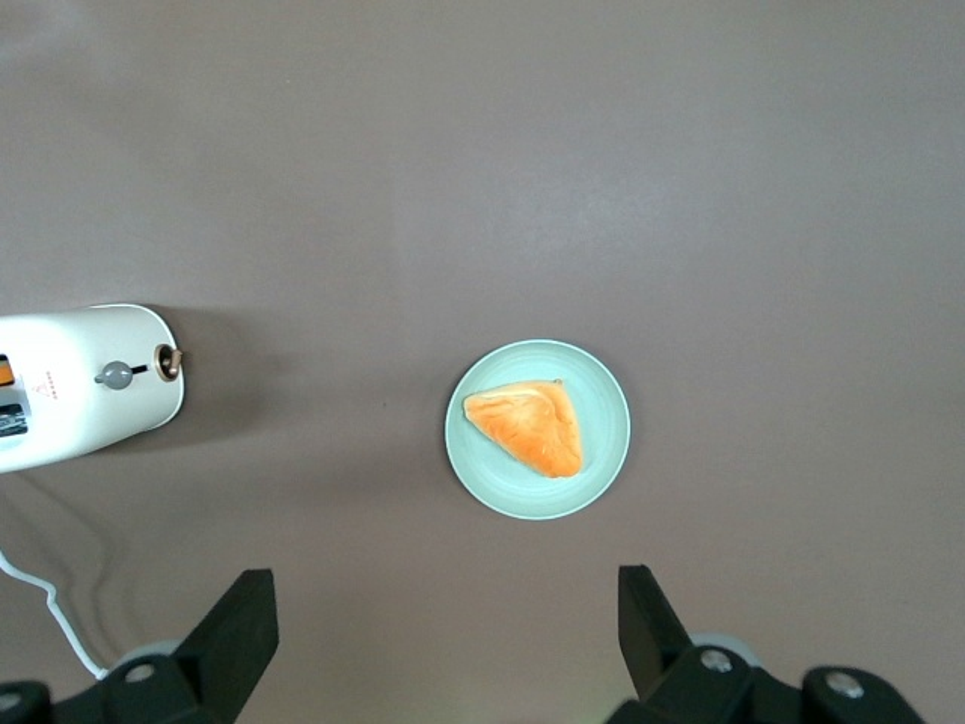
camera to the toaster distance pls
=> About 18.8in.
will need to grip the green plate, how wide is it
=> About 7.9in.
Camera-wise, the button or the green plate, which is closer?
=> The button.
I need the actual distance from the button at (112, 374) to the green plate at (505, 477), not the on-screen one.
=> About 15.3in.
